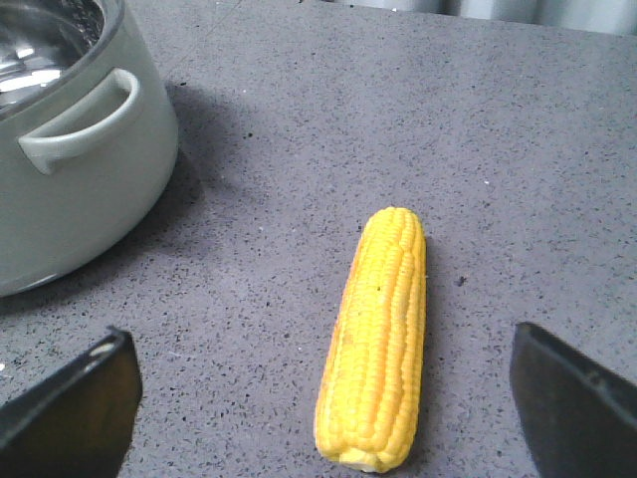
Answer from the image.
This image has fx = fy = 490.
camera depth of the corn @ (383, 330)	251 millimeters
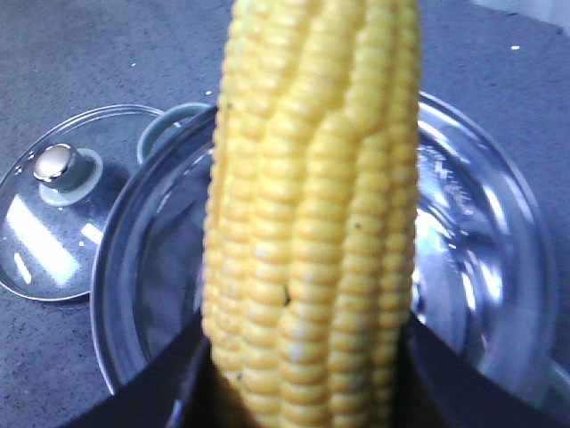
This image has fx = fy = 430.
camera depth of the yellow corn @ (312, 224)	79 millimeters
